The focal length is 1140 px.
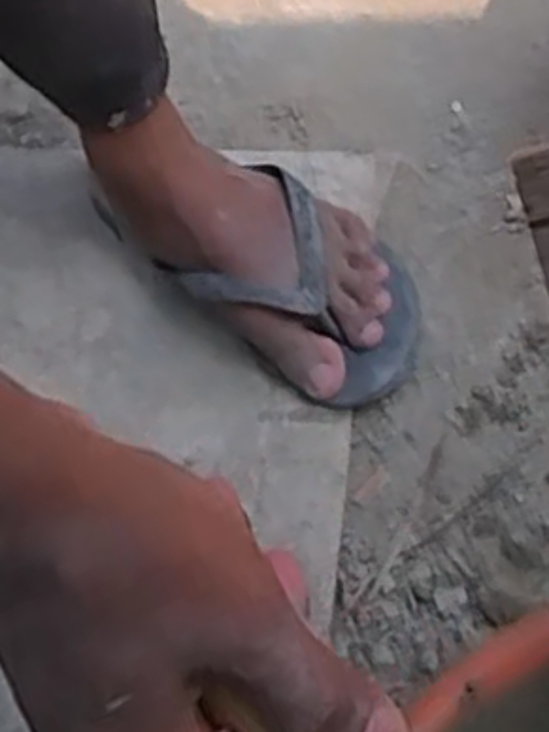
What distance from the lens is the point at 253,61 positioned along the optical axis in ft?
2.663

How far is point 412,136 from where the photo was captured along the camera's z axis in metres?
0.745

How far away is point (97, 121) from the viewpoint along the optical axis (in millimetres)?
654

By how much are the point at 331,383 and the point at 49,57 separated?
237 mm

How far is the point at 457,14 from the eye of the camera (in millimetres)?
791

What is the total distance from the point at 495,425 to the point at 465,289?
0.088m

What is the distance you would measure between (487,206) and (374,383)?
0.473ft

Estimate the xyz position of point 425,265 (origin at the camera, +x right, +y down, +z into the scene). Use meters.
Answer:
(0.092, -0.061, 0.689)

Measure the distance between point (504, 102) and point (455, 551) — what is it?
30.5cm

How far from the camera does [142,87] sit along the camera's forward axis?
2.106ft

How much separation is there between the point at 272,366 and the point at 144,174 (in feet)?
0.435

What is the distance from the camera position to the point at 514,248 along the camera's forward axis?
2.239ft

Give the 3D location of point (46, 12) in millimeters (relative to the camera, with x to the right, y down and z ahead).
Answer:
(-120, -185, 593)

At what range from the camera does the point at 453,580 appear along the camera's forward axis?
60.9 cm

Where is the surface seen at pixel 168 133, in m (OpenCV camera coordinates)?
(-0.062, -0.137, 0.668)

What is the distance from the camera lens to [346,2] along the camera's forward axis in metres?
0.804

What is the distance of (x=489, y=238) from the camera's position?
2.262 feet
